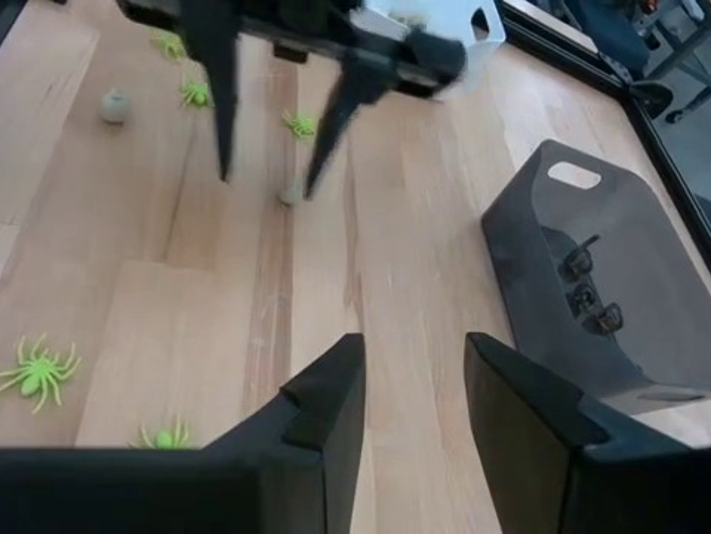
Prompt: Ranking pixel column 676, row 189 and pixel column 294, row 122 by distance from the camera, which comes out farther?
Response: pixel column 676, row 189

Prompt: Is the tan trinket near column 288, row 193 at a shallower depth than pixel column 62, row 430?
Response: No

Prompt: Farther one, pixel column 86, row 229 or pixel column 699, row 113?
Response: pixel column 699, row 113

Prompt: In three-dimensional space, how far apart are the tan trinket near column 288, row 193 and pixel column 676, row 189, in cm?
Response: 57.4

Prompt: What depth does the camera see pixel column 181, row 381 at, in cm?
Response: 23.5

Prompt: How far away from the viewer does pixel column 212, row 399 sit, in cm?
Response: 23.8

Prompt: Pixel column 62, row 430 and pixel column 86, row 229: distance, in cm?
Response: 10.3

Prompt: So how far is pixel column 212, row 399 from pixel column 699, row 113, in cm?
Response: 464.9

